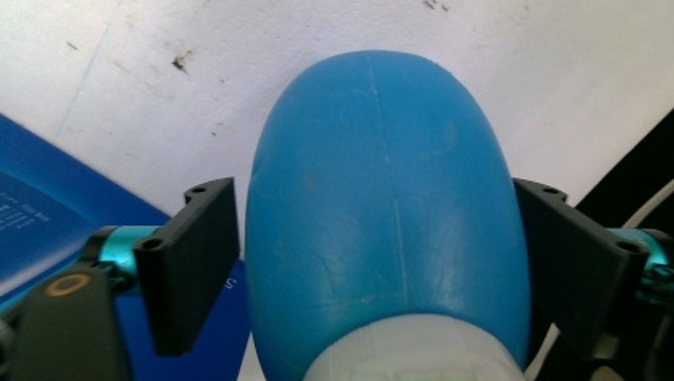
does the spot at column 652, row 223 sit closer to the lens than the spot at column 24, row 45 does
(Y/N)

N

please estimate depth for the spot at column 268, row 69
Use a full sentence.

Along the camera's viewing axis, the spot at column 268, row 69 is 20.2 cm out.

For this image, determine the depth of the spot at column 543, row 48. Use a full sentence.

The depth of the spot at column 543, row 48 is 20.4 cm.

The spot at column 228, row 114: more than 30 cm from the lens or not? (Y/N)

N

